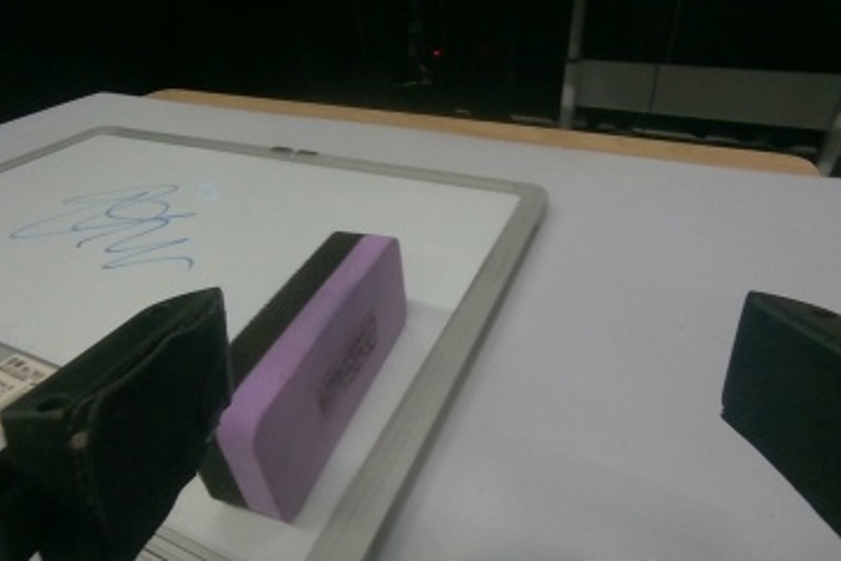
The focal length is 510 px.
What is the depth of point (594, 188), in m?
0.377
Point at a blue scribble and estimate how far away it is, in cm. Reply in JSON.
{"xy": [113, 218], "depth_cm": 34.8}
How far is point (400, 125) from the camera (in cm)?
56.8
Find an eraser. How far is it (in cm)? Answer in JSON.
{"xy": [314, 344], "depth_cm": 16.5}
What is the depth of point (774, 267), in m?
0.289
